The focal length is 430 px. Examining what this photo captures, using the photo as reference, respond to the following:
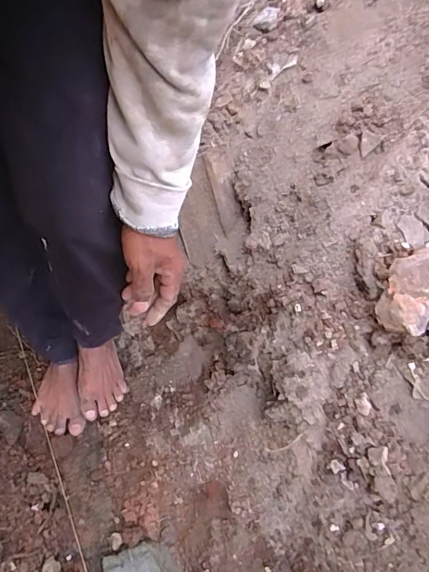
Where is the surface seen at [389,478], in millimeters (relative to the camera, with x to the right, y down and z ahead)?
(233, 263, 595)

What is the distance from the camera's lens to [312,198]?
2.130 ft

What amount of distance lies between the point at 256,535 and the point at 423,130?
0.627m

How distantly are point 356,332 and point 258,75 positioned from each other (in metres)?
0.411

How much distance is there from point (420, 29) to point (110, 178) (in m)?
0.474

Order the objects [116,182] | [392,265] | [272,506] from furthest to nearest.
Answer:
[272,506] > [392,265] > [116,182]

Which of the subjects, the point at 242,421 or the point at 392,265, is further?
the point at 242,421

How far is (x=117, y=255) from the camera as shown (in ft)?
1.645

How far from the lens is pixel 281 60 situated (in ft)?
2.241

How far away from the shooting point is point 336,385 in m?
0.619

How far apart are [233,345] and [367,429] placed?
0.744 ft

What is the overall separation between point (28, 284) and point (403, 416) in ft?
1.920

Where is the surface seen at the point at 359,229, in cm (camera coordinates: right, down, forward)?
(19.7, -7.5, 62.7)

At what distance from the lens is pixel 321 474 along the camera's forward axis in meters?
0.635

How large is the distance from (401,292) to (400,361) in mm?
108

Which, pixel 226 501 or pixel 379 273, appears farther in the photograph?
pixel 226 501

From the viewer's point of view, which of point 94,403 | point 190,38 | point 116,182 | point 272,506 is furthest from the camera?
point 94,403

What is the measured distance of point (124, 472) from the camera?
2.491 feet

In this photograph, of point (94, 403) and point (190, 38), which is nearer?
point (190, 38)

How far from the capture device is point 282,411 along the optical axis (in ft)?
2.109

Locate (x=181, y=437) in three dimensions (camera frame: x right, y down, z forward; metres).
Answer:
(-0.062, 0.273, 0.748)

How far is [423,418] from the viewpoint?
614 millimetres

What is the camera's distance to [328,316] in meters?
0.622
